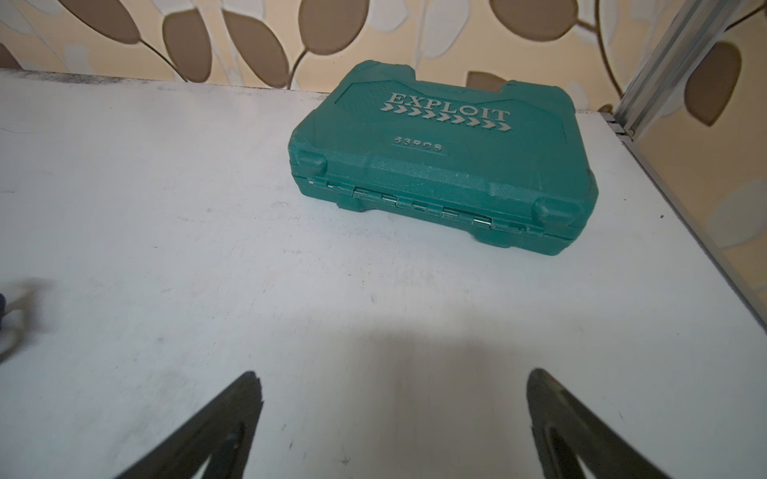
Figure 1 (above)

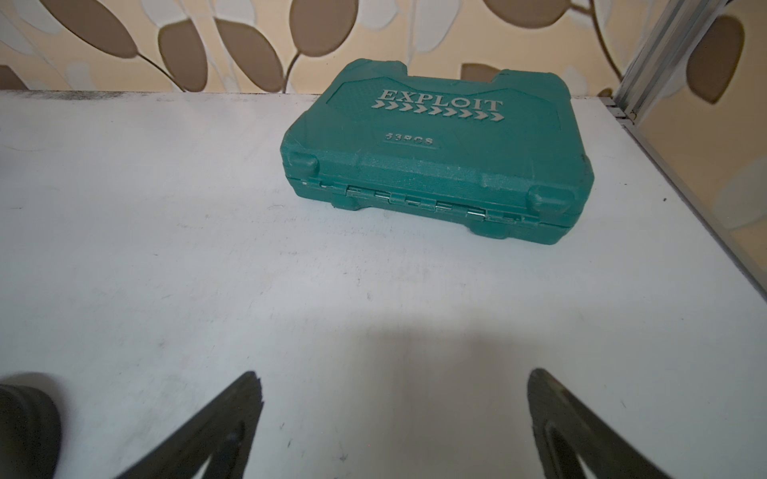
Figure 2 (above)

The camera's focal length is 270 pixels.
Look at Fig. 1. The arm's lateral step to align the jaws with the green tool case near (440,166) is 36mm right.
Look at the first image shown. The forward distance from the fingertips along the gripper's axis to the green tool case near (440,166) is 140mm.
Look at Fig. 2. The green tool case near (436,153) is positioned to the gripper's right.
